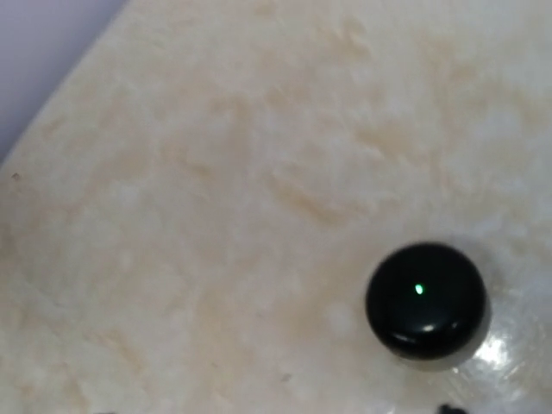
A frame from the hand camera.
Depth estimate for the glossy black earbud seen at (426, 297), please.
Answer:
164 millimetres
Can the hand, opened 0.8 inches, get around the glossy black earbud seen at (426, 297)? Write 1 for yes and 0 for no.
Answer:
0
